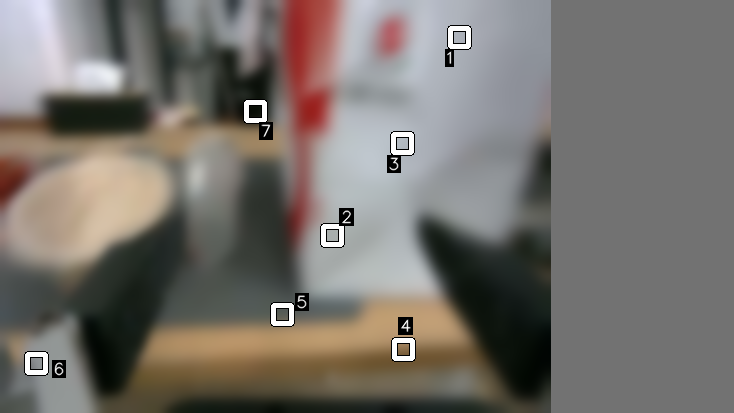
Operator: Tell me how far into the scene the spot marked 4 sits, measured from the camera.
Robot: About 9.4 inches.
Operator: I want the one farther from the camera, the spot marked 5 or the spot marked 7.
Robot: The spot marked 7.
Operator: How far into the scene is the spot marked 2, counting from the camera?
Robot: About 9.9 inches.
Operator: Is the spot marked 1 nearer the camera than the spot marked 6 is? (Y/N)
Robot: N.
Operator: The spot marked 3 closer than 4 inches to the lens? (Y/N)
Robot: N.
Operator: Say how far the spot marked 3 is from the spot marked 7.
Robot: About 91.5 inches.
